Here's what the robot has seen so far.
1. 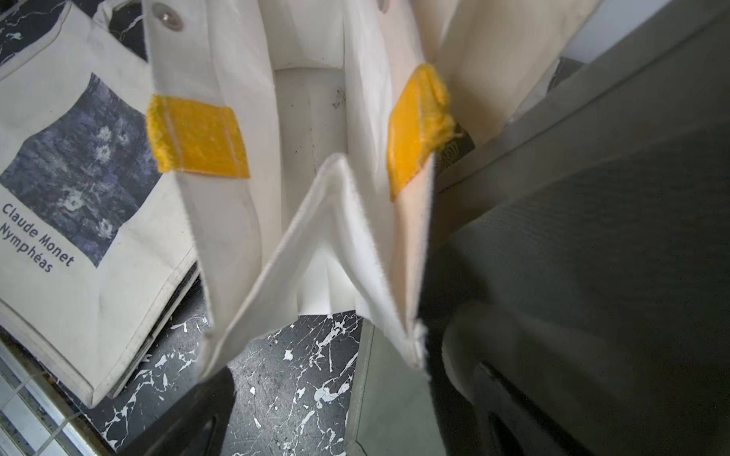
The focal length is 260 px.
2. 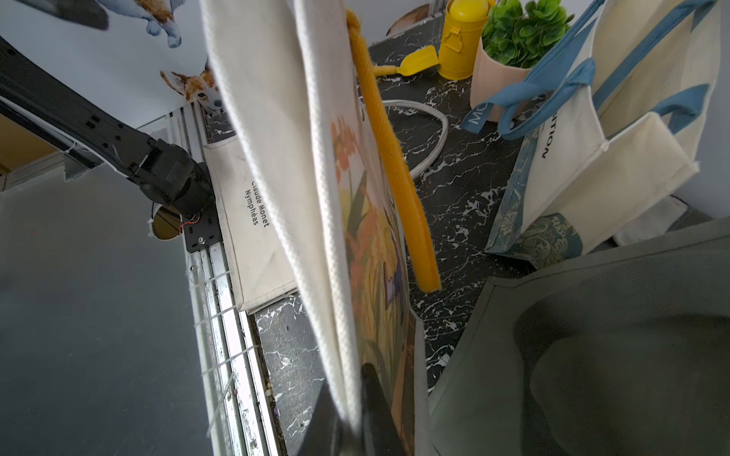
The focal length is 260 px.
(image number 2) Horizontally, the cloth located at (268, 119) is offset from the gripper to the left.
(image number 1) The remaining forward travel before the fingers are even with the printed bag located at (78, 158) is 9.9in.
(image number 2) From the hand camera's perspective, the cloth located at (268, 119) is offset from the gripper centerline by 3.3in up.
